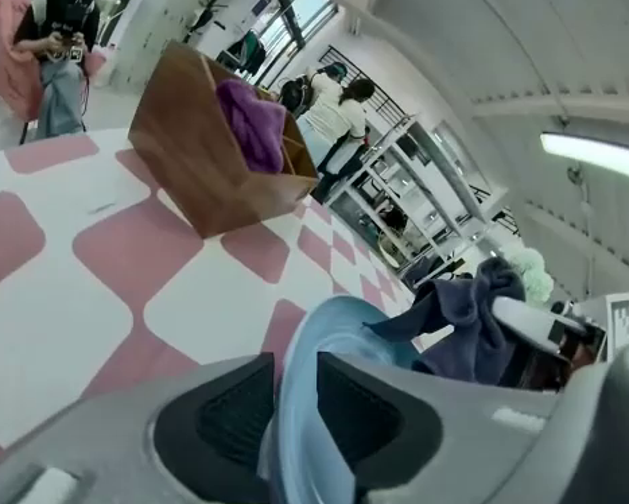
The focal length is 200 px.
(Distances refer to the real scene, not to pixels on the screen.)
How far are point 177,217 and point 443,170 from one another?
3.310 m

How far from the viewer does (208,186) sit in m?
0.141

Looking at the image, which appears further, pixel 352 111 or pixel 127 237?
pixel 352 111

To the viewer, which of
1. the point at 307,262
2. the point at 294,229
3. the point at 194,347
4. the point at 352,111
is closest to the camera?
the point at 194,347

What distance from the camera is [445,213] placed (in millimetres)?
2630

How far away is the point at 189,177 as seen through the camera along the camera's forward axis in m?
0.143

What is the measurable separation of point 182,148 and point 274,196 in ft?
0.320

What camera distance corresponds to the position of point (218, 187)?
0.456 feet

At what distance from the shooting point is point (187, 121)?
12.8 centimetres

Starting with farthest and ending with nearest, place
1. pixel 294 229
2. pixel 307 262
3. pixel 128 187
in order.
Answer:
pixel 294 229
pixel 307 262
pixel 128 187

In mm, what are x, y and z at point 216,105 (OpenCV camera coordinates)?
(-68, -105, 118)

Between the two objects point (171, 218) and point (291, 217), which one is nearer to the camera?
point (171, 218)

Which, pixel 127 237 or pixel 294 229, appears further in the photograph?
pixel 294 229

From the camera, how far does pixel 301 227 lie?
318 mm

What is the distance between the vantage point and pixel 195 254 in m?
0.143

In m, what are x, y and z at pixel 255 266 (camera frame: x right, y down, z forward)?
(-0.055, 0.013, 0.186)

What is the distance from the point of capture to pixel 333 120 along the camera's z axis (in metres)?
1.491

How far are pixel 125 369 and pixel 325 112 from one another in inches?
72.31

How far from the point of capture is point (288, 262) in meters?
0.230

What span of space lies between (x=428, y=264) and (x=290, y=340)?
10.477ft

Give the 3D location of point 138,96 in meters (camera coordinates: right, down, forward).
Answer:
(-2.101, -1.920, 1.593)

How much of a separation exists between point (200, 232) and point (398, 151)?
101.58 inches

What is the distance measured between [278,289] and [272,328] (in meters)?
0.043
